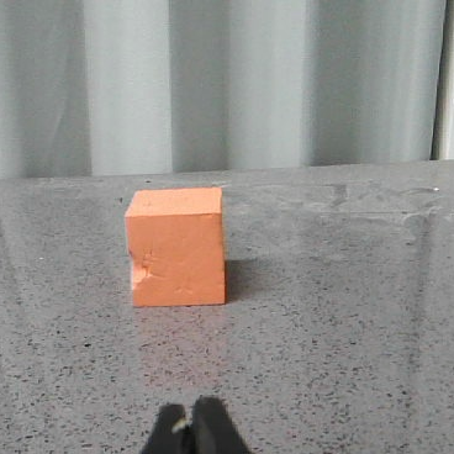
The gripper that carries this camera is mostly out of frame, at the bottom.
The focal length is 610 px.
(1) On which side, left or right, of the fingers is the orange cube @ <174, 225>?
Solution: Left.
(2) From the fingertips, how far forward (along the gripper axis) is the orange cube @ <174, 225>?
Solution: Around 0.256 m.
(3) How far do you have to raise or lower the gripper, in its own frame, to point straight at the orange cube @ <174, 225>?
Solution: 0.025 m down.
